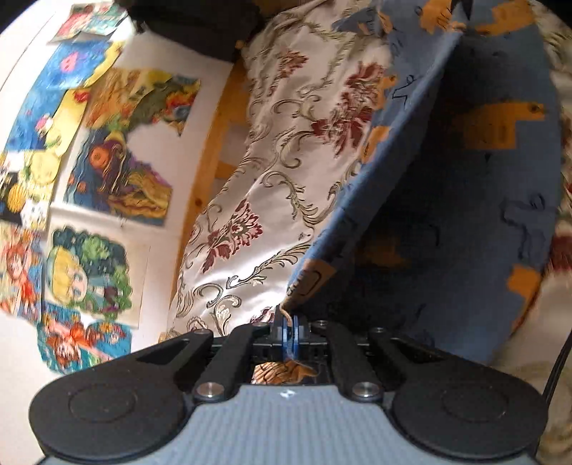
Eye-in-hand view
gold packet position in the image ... No gold packet visible.
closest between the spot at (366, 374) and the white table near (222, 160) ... No white table visible.
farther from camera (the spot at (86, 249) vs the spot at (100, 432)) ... The spot at (86, 249).
